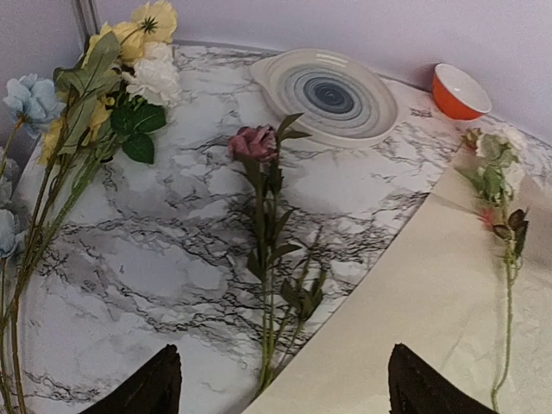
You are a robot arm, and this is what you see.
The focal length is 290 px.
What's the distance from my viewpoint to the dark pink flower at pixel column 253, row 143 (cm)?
26.4

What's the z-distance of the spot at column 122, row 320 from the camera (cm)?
21.2

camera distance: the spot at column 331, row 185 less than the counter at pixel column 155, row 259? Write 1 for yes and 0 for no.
0

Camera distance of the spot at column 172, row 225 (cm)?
25.9

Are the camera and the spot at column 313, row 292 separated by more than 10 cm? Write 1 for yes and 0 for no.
1

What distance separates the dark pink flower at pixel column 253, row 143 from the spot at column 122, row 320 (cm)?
19.7

